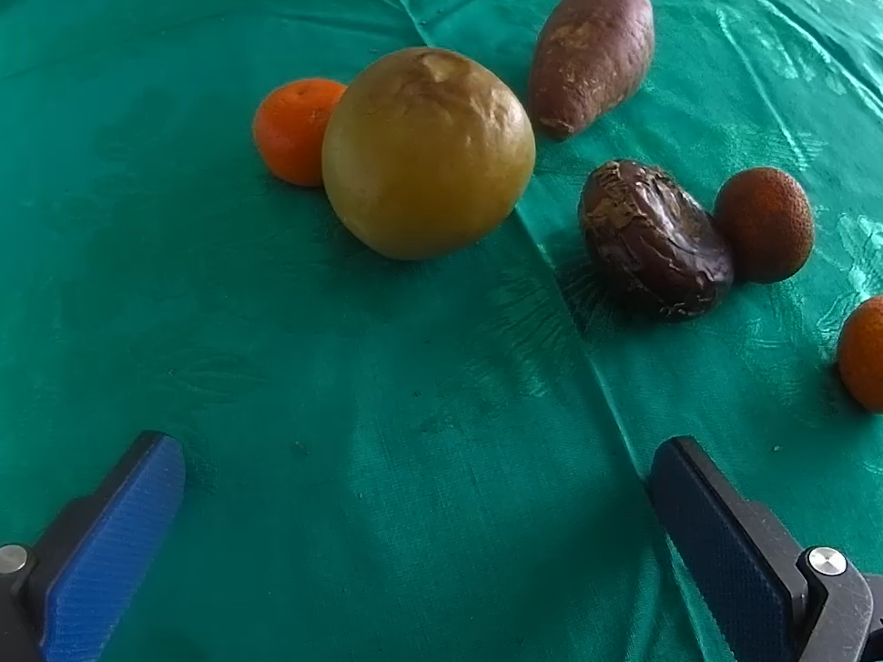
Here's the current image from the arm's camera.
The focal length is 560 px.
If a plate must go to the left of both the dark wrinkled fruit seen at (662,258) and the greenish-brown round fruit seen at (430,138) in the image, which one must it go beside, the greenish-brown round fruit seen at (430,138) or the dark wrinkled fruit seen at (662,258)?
The greenish-brown round fruit.
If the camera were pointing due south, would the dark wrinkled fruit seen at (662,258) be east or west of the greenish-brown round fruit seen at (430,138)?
West.
